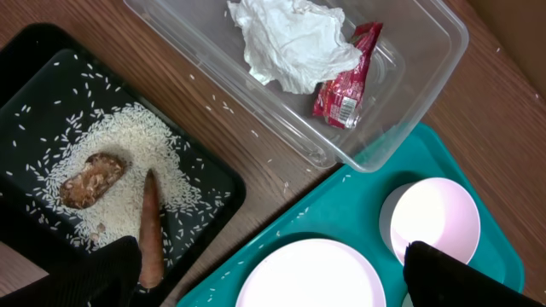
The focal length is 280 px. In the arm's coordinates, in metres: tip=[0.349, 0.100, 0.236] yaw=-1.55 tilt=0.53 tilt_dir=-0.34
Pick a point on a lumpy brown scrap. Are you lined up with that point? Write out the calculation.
Lumpy brown scrap: pixel (92, 178)
Going straight down, the gripper lands at: (232, 189)
Offset right in the picture ≈ -0.143 m
Offset up in the picture ≈ 0.013 m
Picture right, in the arm's axes = (cos(yaw), sin(yaw)) = (cos(-1.55), sin(-1.55)) = (0.021, -1.000)
Picture up, in the arm's axes = (-sin(yaw), cos(yaw)) = (1.000, 0.021)
Move = offset right × picture right + offset up × picture up = -0.143 × (0.021, -1.000) + 0.013 × (1.000, 0.021) = (0.010, 0.143) m
New position = tip + move = (0.349, 0.100) + (0.010, 0.143) = (0.359, 0.243) m
Length of the move = √(0.010² + 0.143²) = 0.143 m
Lined up (within 0.02 m)? 0.143 ≥ 0.02, so no
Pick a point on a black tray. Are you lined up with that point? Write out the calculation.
Black tray: pixel (25, 94)
Going straight down, the gripper lands at: (232, 189)
Offset right in the picture ≈ -0.219 m
Offset up in the picture ≈ 0.101 m
Picture right, in the arm's axes = (cos(yaw), sin(yaw)) = (cos(-1.55), sin(-1.55)) = (0.021, -1.000)
Picture up, in the arm's axes = (-sin(yaw), cos(yaw)) = (1.000, 0.021)
Move = offset right × picture right + offset up × picture up = -0.219 × (0.021, -1.000) + 0.101 × (1.000, 0.021) = (0.096, 0.221) m
New position = tip + move = (0.349, 0.100) + (0.096, 0.221) = (0.445, 0.321) m
Length of the move = √(0.096² + 0.221²) = 0.241 m
Lined up (within 0.02 m)? 0.241 ≥ 0.02, so no
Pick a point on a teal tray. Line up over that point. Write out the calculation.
Teal tray: pixel (342, 200)
Going straight down, the gripper lands at: (232, 189)
Offset right in the picture ≈ 0.140 m
Offset up in the picture ≈ -0.016 m
Picture right, in the arm's axes = (cos(yaw), sin(yaw)) = (cos(-1.55), sin(-1.55)) = (0.021, -1.000)
Picture up, in the arm's axes = (-sin(yaw), cos(yaw)) = (1.000, 0.021)
Move = offset right × picture right + offset up × picture up = 0.140 × (0.021, -1.000) + (-0.016) × (1.000, 0.021) = (-0.013, -0.140) m
New position = tip + move = (0.349, 0.100) + (-0.013, -0.140) = (0.336, -0.040) m
Length of the move = √((-0.013)² + (-0.140)²) = 0.141 m
Lined up already (within 0.02 m)? 0.141 ≥ 0.02, so no
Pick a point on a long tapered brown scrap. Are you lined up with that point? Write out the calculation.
Long tapered brown scrap: pixel (151, 226)
Going straight down, the gripper lands at: (232, 189)
Offset right in the picture ≈ -0.086 m
Offset up in the picture ≈ -0.037 m
Picture right, in the arm's axes = (cos(yaw), sin(yaw)) = (cos(-1.55), sin(-1.55)) = (0.021, -1.000)
Picture up, in the arm's axes = (-sin(yaw), cos(yaw)) = (1.000, 0.021)
Move = offset right × picture right + offset up × picture up = -0.086 × (0.021, -1.000) + (-0.037) × (1.000, 0.021) = (-0.039, 0.085) m
New position = tip + move = (0.349, 0.100) + (-0.039, 0.085) = (0.310, 0.185) m
Length of the move = √((-0.039)² + 0.085²) = 0.094 m
Lined up (within 0.02 m)? 0.094 ≥ 0.02, so no
